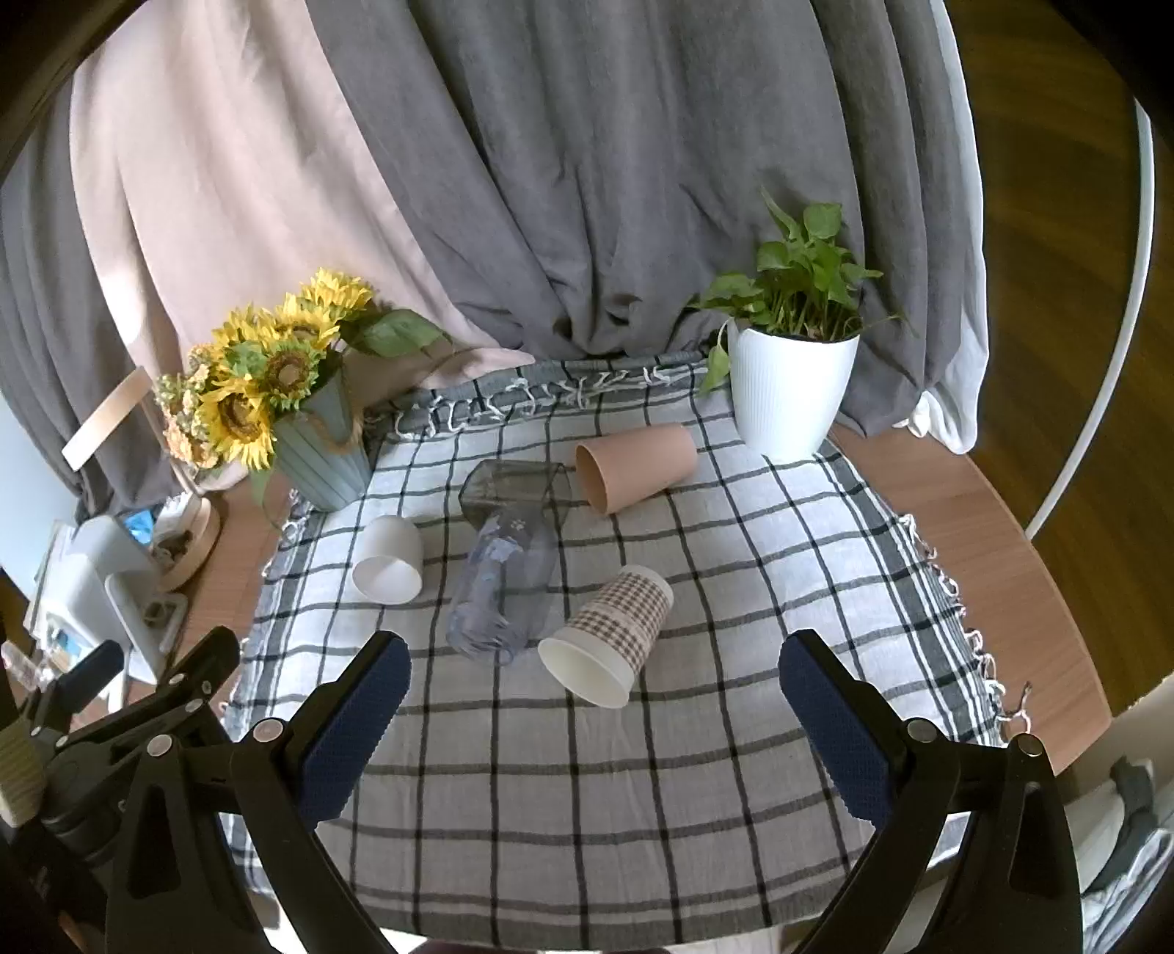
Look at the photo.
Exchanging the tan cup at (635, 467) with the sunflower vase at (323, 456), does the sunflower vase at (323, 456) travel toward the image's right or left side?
right
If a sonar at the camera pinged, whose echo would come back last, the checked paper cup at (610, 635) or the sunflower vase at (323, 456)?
the sunflower vase
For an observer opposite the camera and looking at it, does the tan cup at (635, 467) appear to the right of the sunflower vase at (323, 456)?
no
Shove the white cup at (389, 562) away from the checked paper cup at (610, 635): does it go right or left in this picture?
left
